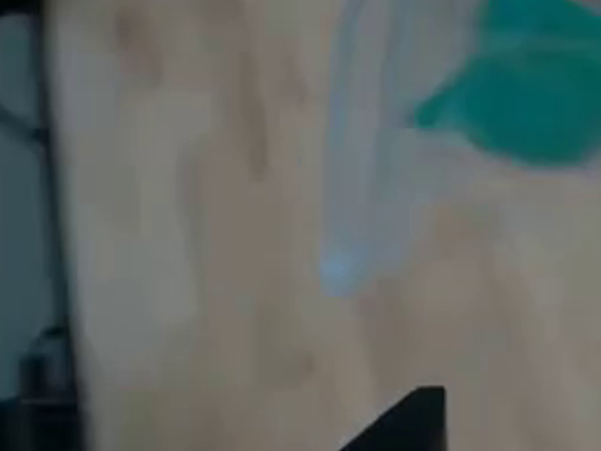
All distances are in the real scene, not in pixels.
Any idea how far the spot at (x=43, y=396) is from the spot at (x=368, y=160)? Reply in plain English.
I'd say 0.30 metres.
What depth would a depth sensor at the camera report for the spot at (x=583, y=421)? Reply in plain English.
Roughly 0.40 metres.
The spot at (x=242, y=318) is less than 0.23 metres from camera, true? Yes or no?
No.
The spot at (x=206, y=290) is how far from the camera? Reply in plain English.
It's 0.58 metres away.
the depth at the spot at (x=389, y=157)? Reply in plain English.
0.53 metres, roughly.
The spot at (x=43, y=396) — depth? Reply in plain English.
Around 0.60 metres.
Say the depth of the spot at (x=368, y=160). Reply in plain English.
Estimated at 0.54 metres.
